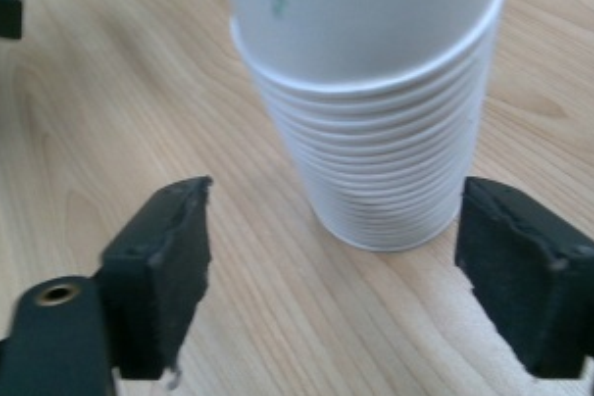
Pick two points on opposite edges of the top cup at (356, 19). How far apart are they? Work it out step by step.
True size ≈ 5.8 cm
Endpoints: (236, 19), (479, 19)
Size in pixels = 479 − 236 = 243 px
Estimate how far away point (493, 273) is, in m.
0.09
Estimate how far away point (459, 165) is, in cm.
14.7
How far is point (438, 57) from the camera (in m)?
0.10
